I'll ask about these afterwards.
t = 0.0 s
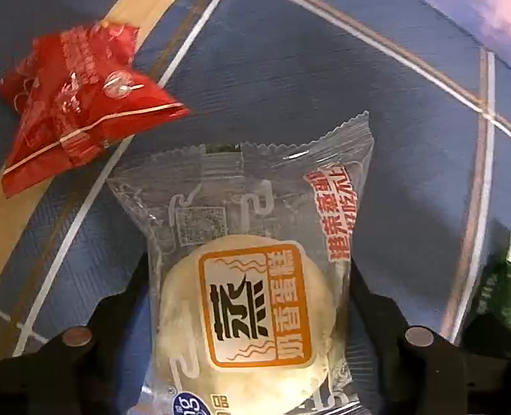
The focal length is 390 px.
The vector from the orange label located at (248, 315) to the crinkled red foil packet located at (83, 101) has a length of 3.4 inches.
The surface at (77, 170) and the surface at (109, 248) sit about 1.4 inches from each other.
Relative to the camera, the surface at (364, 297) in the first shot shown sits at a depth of 3.9 inches.
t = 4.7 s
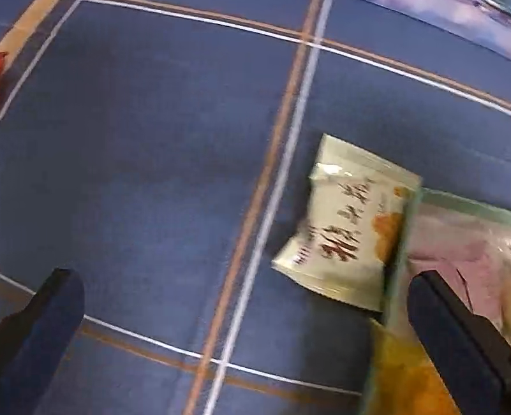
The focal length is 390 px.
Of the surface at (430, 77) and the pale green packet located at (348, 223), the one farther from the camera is the surface at (430, 77).
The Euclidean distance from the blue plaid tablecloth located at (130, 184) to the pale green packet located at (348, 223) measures 5.0 inches.
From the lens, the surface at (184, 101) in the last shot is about 9.7 inches away.
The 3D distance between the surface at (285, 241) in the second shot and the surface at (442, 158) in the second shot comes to 4.9 inches.
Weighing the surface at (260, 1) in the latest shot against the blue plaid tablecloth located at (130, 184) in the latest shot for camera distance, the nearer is the blue plaid tablecloth located at (130, 184) in the latest shot.
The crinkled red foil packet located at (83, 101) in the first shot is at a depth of 4.6 inches.
